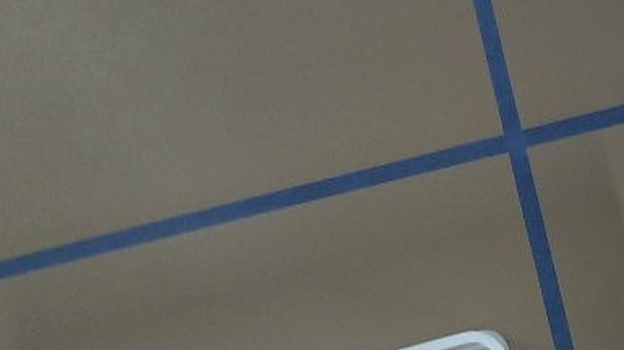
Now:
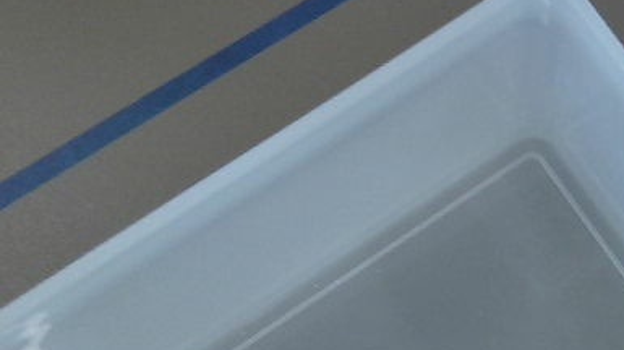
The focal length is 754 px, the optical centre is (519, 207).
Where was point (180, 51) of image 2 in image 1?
[276, 174]
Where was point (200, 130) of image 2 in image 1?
[272, 239]
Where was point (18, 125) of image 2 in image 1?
[153, 188]
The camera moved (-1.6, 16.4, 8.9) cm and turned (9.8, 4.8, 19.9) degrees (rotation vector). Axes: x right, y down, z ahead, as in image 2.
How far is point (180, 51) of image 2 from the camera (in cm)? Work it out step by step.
Same point in image 1: (276, 174)
Lens distortion: small
With the camera's turn undone = (276, 174) rotated by (-9.8, -4.8, -19.9) degrees = (227, 403)
Shift in y = 403 - 51 = 352 px
Pixels from centre = 403 - 207 = 196 px
Depth = (focal length * move down - pixels from centre * move ahead) / shift = (754 * 16.4 - 196 * 8.9) / 352 = (12365.6 - 1744.4) / 352 = 10621.2 / 352 = 30.2 cm
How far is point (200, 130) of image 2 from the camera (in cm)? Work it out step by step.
Same point in image 1: (272, 239)
Lens distortion: small
With the camera's turn undone = (272, 239) rotated by (-9.8, -4.8, -19.9) degrees = (242, 471)
Shift in y = 471 - 130 = 341 px
Pixels from centre = 471 - 207 = 264 px
Depth = (focal length * move down - pixels from centre * move ahead) / shift = (754 * 16.4 - 264 * 8.9) / 341 = (12365.6 - 2349.6) / 341 = 10016 / 341 = 29.4 cm
